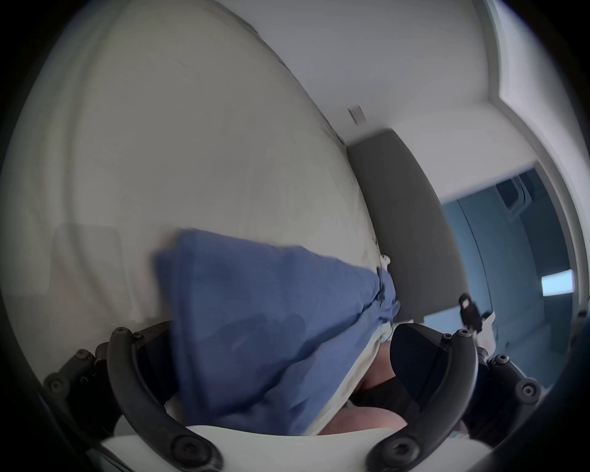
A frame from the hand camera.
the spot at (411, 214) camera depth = 99.1 cm
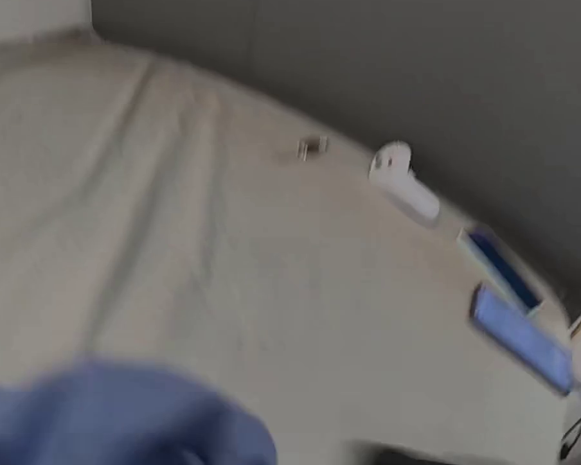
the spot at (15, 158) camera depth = 35.3 cm
